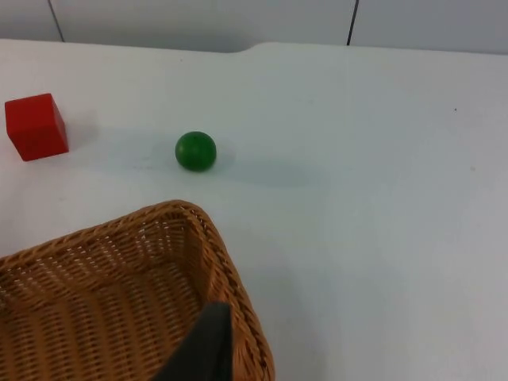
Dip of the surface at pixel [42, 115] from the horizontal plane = 1 deg
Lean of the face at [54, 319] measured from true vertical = 87 deg
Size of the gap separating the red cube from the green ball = 12 centimeters
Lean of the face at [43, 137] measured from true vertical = 3 deg
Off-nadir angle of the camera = 37 deg
